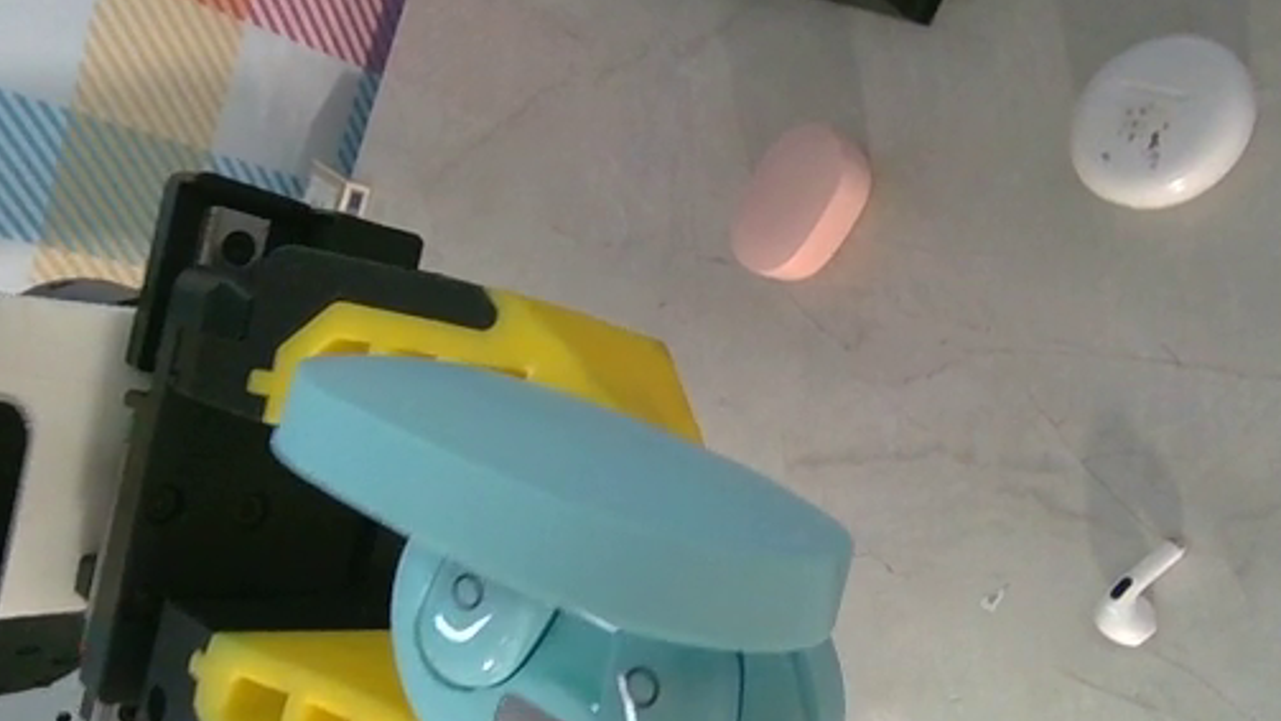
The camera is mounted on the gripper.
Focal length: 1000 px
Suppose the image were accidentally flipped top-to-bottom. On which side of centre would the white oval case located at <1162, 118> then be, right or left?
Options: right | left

right

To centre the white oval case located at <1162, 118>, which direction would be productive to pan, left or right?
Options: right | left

right

